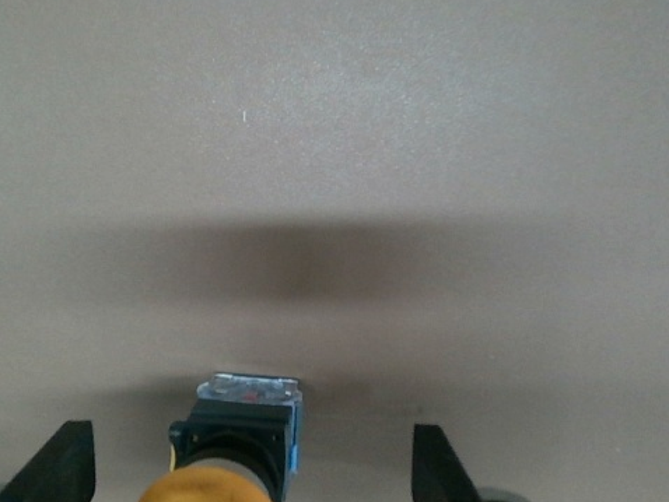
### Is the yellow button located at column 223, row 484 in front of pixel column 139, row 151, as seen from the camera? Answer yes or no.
Yes

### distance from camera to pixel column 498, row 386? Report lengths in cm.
20.4 centimetres

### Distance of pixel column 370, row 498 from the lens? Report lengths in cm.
21.0 centimetres

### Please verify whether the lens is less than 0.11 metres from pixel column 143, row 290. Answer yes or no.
No

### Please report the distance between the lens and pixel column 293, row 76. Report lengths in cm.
18.8 centimetres

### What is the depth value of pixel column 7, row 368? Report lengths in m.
0.204 metres

